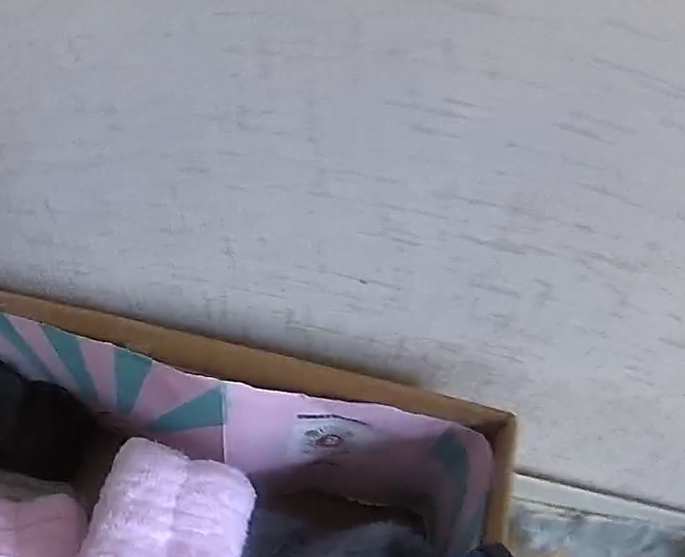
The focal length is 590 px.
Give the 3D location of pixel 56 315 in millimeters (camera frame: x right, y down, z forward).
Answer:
(-111, 12, 211)

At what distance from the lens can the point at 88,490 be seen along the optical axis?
237 millimetres

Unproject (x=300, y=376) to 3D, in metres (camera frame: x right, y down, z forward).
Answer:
(-0.015, 0.035, 0.207)

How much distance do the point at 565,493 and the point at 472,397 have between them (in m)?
0.072

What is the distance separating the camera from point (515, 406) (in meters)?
0.228

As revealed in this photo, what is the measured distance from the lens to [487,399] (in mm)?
229

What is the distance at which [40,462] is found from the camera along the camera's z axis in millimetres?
226

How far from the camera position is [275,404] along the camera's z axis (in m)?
0.209

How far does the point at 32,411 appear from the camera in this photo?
0.745 ft

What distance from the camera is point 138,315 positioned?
0.756 feet

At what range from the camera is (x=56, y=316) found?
0.690ft

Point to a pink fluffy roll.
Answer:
(156,552)

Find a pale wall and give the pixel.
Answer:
[302, 61]
